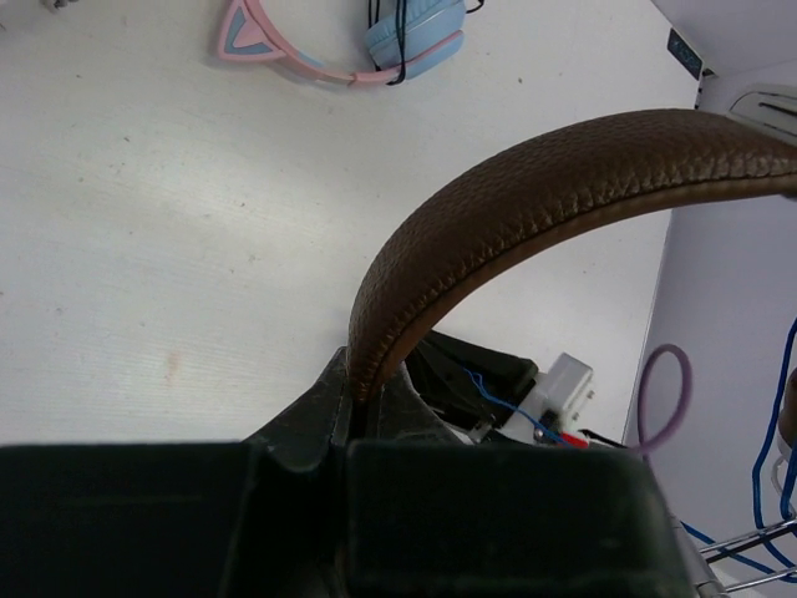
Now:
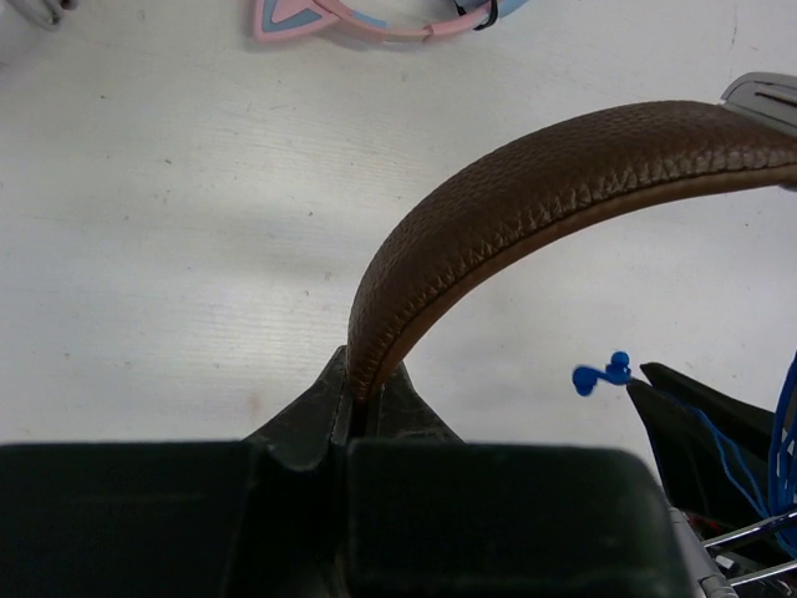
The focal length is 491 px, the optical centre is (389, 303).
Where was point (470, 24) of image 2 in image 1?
[384, 78]
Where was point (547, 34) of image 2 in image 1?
[441, 99]
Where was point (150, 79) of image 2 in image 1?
[122, 70]
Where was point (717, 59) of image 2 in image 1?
hidden
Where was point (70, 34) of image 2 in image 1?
[59, 21]
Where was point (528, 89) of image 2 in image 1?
[425, 137]
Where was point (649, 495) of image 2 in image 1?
on the gripper
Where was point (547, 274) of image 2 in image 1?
hidden
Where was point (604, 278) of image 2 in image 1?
[477, 297]
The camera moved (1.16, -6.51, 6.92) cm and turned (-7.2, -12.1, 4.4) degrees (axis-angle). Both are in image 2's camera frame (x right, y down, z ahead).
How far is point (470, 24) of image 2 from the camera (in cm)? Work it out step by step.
Same point in image 1: (384, 78)
Lens distortion: small
Corrected for the turn = (384, 78) rotated by (7.2, 12.1, -4.4) degrees = (471, -10)
Disparity in y = -10 − 24 = -34 px
Pixels from centre = -10 − 303 = -313 px
Depth = (focal length × move down − pixels from centre × move ahead) ÷ disparity = (491 × (-6.51) − (-313) × 6.92) ÷ (-34) = (-3196.41 − (-2165.96)) ÷ (-34) = -1030.45 ÷ (-34) = 30.3 cm
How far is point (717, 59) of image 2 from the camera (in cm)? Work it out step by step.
Same point in image 1: hidden, so can't triangulate
Depth ≈ 45.8 cm
